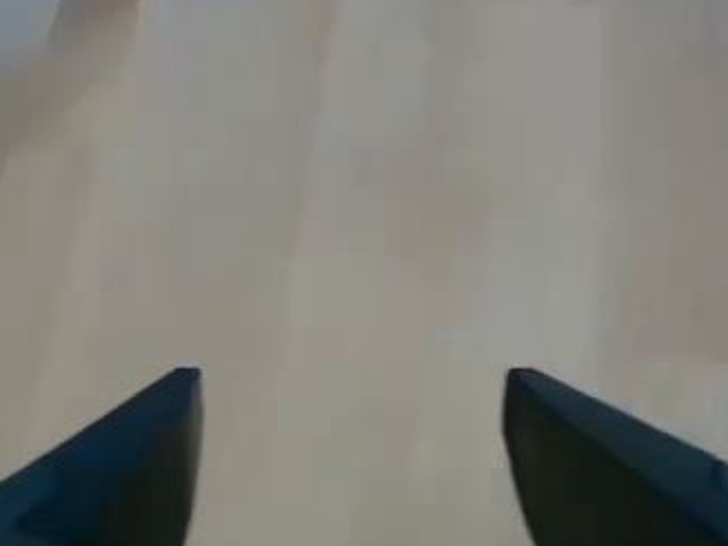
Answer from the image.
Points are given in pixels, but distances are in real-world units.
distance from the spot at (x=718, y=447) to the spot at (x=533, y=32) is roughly 0.145 m
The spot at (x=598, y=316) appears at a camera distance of 0.210 m.
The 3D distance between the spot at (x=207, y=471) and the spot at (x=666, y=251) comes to 0.150 m.
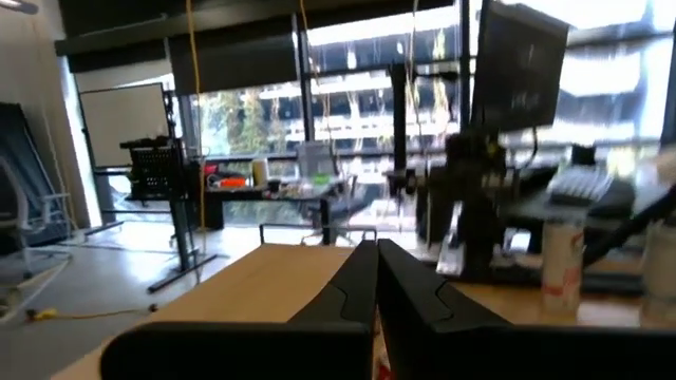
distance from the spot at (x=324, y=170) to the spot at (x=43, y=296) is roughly 2.462 m
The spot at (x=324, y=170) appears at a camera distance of 3.221 m.
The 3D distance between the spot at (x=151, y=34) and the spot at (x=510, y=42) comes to 3.665 m.
